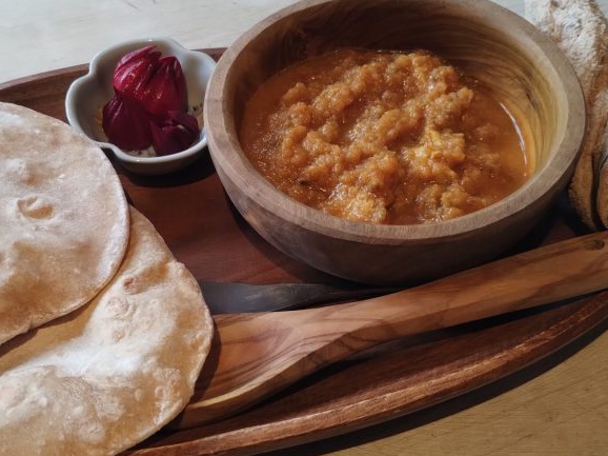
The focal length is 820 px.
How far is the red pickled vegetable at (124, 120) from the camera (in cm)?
44.3
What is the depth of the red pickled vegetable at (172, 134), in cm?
43.9
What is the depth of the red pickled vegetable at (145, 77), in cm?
44.2
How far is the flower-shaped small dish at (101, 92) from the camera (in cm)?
45.9
